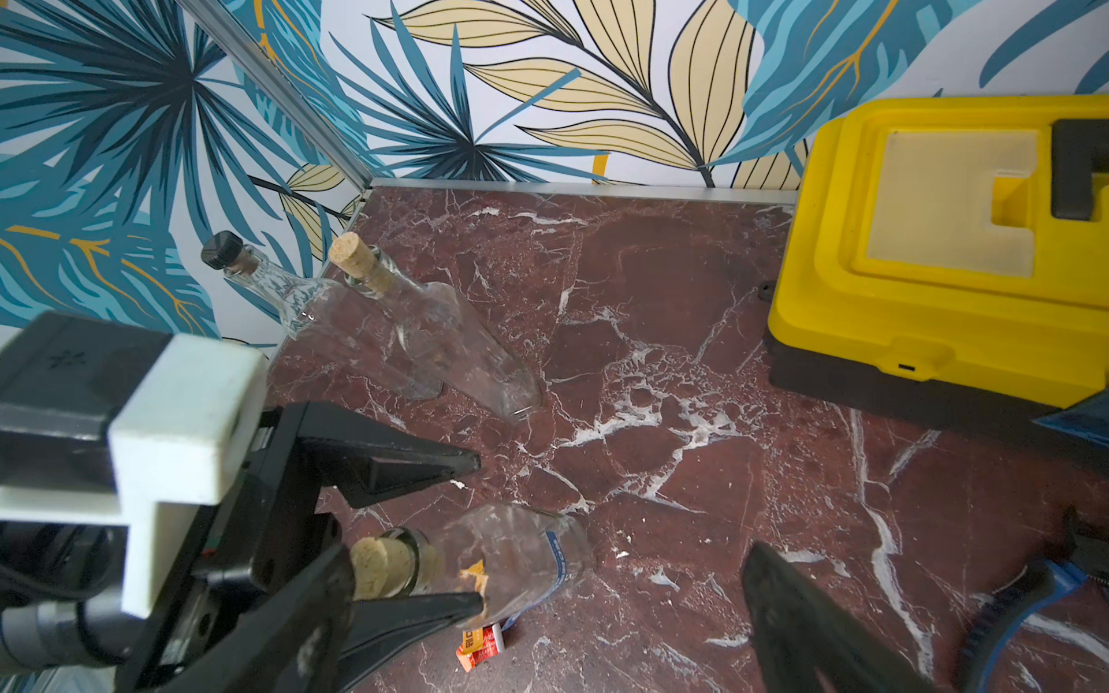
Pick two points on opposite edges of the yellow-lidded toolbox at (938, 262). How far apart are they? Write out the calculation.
Actual span ≈ 16.7 cm
Edges: (938, 99), (938, 380)
Span in pixels = 380 - 99 = 281 px
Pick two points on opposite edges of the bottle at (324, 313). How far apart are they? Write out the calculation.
Actual span ≈ 6.4 cm
Edges: (306, 346), (341, 284)
Span in pixels = √((341 - 306)² + (346 - 284)²) = 71 px
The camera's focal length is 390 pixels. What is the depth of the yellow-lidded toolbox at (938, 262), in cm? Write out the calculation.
Depth = focal length × actual span / span in pixels = 390 × 16.7 / 281 = 23.2 cm
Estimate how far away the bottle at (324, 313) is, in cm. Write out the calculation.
Depth = focal length × actual span / span in pixels = 390 × 6.4 / 71 = 35.2 cm
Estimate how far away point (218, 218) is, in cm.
61.7
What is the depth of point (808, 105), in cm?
39.8
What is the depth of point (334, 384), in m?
0.582
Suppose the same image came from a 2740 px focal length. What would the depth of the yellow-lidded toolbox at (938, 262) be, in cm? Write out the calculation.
Depth = focal length × actual span / span in pixels = 2740 × 16.7 / 281 = 162.8 cm
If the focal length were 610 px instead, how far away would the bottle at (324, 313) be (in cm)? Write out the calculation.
Depth = focal length × actual span / span in pixels = 610 × 6.4 / 71 = 55.0 cm
